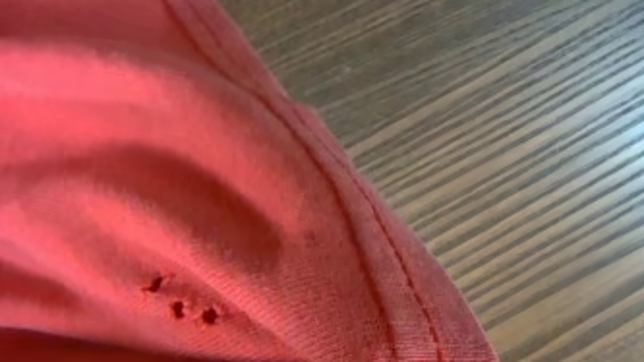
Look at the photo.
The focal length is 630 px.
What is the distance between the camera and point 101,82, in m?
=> 0.203 meters
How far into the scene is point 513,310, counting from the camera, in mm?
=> 269 millimeters
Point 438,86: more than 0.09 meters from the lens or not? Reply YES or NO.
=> YES
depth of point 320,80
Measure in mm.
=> 227 millimeters
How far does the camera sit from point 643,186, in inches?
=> 9.8 inches
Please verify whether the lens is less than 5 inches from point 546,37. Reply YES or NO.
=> NO
